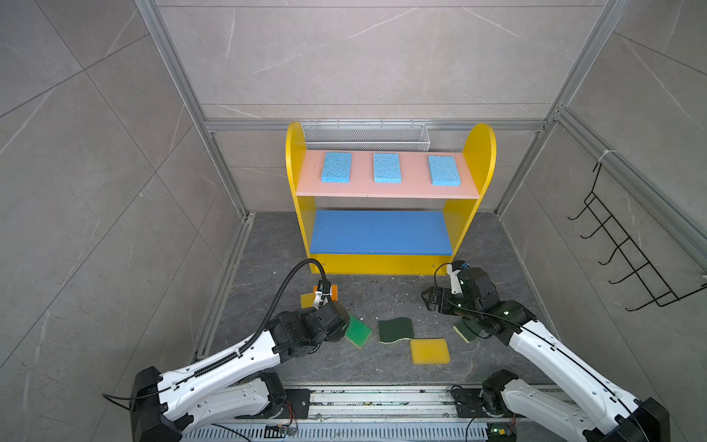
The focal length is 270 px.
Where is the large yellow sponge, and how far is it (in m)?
(423, 351), 0.828 m
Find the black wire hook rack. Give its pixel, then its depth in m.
(662, 294), 0.594 m
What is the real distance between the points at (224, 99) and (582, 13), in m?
1.062
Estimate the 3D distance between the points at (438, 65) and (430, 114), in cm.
14.9
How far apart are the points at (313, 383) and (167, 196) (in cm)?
69.8
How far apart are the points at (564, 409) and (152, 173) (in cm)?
110.6
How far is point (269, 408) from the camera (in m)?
0.644
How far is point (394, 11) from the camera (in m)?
0.701
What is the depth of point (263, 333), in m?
0.497
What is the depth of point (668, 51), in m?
0.594
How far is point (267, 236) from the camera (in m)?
1.143
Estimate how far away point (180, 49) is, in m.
0.769
